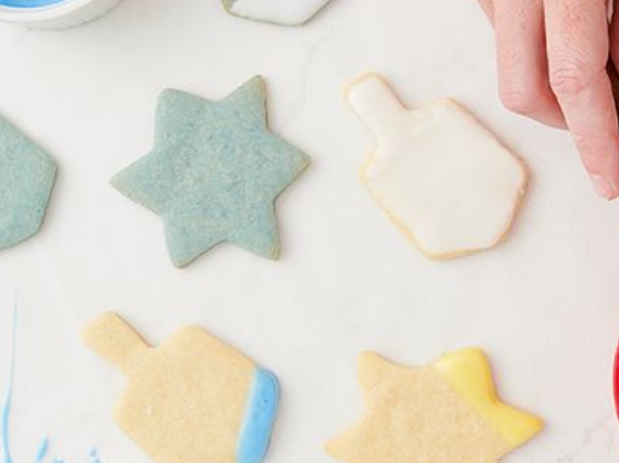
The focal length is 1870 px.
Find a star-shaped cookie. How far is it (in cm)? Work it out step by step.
Location: (431, 432)
Edge pixels: (328, 452), (539, 419)
Size in the image = √((539 − 328)² + (452 − 419)²) = 214 px
Actual size ≈ 8.3 cm
Distance from the camera = focal length × actual size / size in the image = 1870 × 8.3 / 214 = 72.5 cm
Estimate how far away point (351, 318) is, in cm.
73.6
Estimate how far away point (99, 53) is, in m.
0.740
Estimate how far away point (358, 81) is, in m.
0.736
